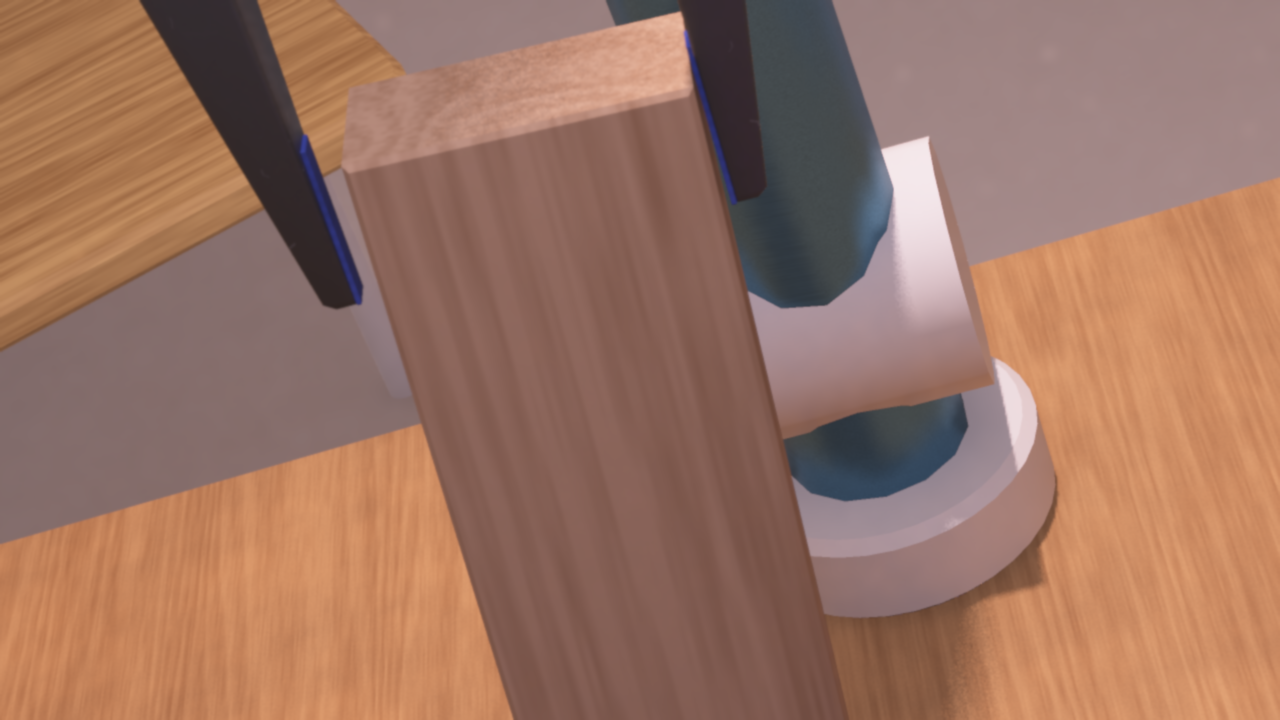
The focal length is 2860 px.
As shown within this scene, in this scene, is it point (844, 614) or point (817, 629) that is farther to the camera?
point (844, 614)

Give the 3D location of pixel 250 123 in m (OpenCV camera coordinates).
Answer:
(-0.061, -0.037, 0.448)

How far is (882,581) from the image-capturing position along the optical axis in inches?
36.06

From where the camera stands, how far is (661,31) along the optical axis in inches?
18.12

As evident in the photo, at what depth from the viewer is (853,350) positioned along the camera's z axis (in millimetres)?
877

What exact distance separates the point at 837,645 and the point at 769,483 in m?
0.460

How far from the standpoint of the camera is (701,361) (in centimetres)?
46.3

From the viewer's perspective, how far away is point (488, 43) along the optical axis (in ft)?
8.931

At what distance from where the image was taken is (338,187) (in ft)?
8.527

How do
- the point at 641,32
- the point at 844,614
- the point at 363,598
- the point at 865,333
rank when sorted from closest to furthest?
the point at 641,32 → the point at 865,333 → the point at 844,614 → the point at 363,598

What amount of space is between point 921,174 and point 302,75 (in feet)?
3.186

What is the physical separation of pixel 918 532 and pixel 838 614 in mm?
44

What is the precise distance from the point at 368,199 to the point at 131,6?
1.547 meters

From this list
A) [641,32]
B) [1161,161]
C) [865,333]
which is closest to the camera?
[641,32]

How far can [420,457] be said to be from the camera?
1.078 m

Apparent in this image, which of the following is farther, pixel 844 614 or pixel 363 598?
pixel 363 598

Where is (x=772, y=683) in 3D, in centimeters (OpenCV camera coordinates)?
(2.3, 5.6, 49.5)

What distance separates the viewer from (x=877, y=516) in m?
0.916

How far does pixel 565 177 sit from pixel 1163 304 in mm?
600

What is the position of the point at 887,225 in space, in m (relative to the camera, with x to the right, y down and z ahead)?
(0.075, -0.041, 0.872)

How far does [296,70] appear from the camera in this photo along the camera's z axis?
1802 mm

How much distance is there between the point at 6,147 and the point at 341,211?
409 millimetres

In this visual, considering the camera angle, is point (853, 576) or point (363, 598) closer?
point (853, 576)
